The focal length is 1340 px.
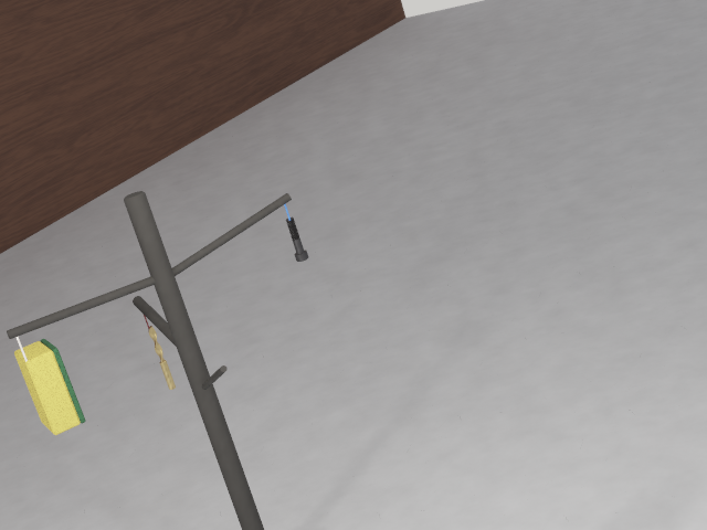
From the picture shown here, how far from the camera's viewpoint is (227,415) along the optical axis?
217.6cm

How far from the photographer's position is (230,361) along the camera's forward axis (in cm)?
241.4

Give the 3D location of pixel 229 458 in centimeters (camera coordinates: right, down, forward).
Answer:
(-14.7, 23.0, 158.8)

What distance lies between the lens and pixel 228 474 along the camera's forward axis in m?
1.594

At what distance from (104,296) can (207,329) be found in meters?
1.130

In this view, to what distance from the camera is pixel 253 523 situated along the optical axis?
5.297 feet

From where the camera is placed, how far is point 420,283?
2514 millimetres

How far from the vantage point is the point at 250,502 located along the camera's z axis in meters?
1.609

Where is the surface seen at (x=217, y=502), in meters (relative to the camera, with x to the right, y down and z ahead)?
(-0.191, 0.334, 1.881)

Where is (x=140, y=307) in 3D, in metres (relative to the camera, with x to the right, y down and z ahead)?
(-0.266, 0.053, 1.674)

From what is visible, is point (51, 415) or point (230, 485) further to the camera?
point (230, 485)

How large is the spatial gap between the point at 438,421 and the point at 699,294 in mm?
477

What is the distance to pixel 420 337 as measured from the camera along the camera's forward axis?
7.392 feet

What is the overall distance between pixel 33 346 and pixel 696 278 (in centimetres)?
110.2

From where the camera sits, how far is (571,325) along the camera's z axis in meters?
2.112

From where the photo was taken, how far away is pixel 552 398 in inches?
74.19

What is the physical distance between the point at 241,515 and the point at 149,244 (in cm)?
35.3

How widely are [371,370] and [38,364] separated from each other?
2.611 feet

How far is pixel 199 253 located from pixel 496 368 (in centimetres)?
65.6
